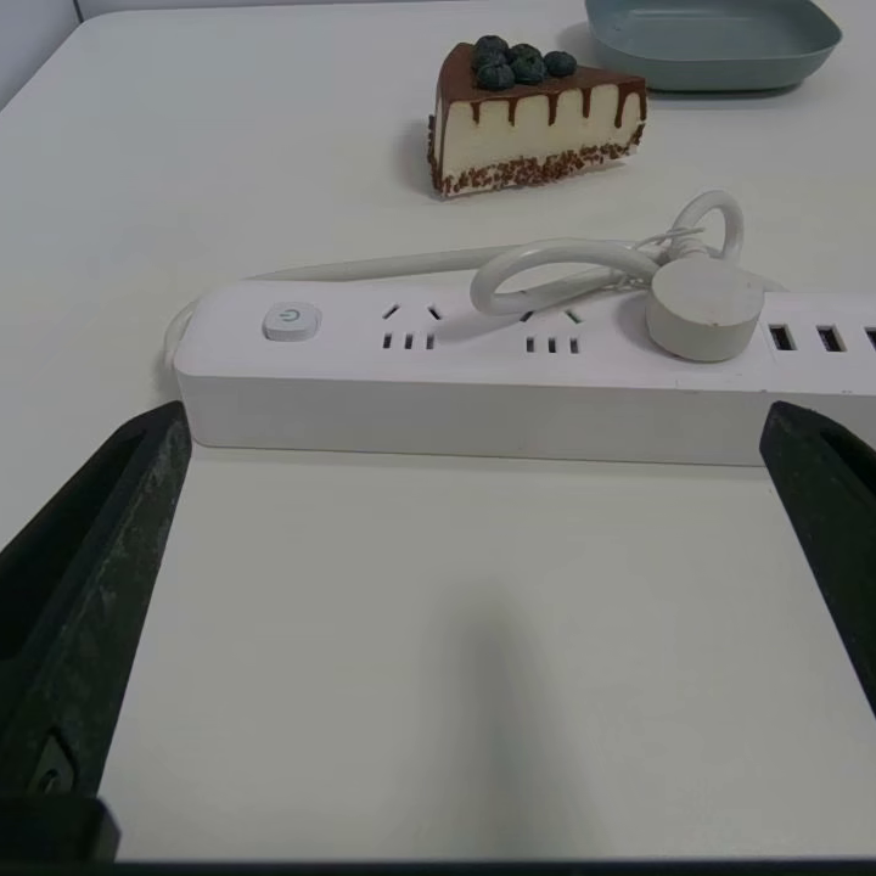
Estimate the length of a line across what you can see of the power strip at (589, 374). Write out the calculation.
True size: about 5.0 cm
Edges: (586, 459), (592, 296)
Size in the image = sqrt((592 - 586)^2 + (459 - 296)^2) = 163 px
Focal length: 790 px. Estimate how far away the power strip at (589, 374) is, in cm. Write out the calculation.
Distance = focal length * true size / size in the image = 790 * 5.0 / 163 = 24.2 cm
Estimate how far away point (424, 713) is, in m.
0.185
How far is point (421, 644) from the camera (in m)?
0.198
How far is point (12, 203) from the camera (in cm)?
36.7
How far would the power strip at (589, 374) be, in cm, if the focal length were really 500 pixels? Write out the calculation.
Distance = focal length * true size / size in the image = 500 * 5.0 / 163 = 15.3 cm
